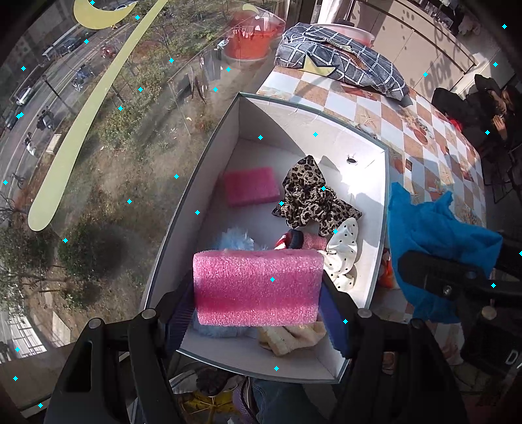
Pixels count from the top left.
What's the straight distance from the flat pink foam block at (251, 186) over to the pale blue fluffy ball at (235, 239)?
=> 3.2 inches
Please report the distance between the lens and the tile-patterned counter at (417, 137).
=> 13.4 inches
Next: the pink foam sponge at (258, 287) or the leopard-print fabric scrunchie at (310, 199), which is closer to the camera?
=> the pink foam sponge
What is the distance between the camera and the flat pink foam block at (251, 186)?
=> 10.4 inches
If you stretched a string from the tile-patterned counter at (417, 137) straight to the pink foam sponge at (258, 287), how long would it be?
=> 20.7 inches
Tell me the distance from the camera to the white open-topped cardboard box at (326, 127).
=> 8.9 inches
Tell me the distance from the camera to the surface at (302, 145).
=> 11.0 inches
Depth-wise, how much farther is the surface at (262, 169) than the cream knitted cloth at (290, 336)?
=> 3.0 inches
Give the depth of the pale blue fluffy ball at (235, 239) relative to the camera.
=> 8.8 inches
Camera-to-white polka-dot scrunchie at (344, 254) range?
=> 7.9 inches
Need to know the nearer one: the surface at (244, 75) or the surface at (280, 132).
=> the surface at (280, 132)
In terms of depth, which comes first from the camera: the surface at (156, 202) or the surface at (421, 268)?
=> the surface at (421, 268)
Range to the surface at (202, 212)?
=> 9.7 inches
